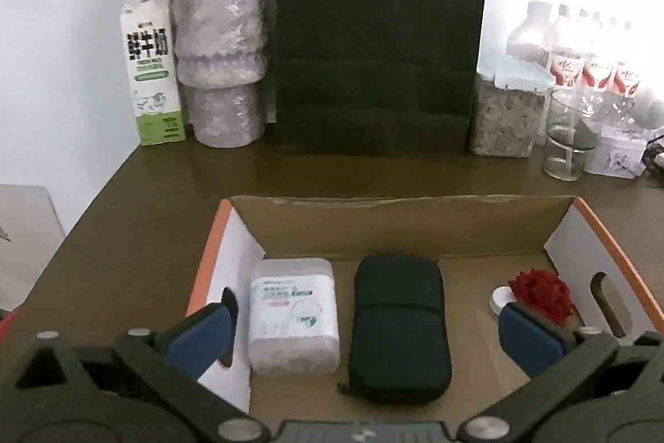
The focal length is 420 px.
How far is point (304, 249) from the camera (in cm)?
38.7
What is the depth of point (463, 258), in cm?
40.5
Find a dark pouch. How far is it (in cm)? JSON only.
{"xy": [398, 363], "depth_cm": 27.4}
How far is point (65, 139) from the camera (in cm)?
67.9
